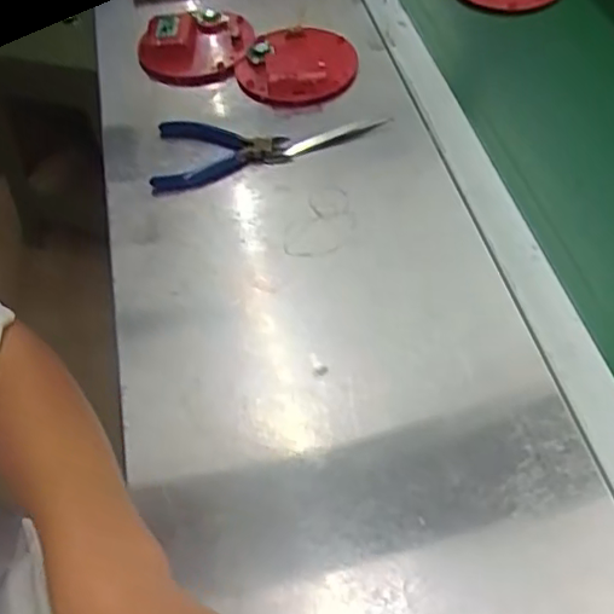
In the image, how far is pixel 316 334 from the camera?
1.731 feet

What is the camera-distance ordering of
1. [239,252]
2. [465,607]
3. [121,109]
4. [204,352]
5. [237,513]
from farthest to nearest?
[121,109] → [239,252] → [204,352] → [237,513] → [465,607]

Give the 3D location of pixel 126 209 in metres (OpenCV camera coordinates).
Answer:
(-0.154, -0.083, 0.606)

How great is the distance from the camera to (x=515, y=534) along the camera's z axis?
1.408ft

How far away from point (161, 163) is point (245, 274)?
150 millimetres

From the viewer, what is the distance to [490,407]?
495mm

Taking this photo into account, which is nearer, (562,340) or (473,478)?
(473,478)

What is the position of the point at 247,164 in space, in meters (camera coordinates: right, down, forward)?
(-0.053, -0.126, 0.633)

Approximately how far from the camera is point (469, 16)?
29.55 inches

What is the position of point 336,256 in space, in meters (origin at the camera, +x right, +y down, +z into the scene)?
(0.023, -0.040, 0.562)

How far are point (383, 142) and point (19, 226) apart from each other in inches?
40.28

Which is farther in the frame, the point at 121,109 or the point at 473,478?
the point at 121,109

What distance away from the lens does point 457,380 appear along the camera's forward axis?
516mm

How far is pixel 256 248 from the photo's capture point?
571 mm

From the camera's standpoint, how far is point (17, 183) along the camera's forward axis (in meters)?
1.405

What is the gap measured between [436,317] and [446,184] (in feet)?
0.411

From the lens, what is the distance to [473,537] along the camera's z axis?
42.9 centimetres

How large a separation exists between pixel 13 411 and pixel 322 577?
203mm

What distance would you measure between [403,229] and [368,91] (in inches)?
6.25

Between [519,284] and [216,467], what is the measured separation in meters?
0.269

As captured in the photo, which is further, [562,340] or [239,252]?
[239,252]

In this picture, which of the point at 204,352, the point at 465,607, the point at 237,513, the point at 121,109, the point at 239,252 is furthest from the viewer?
the point at 121,109

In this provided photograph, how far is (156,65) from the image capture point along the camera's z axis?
716 millimetres
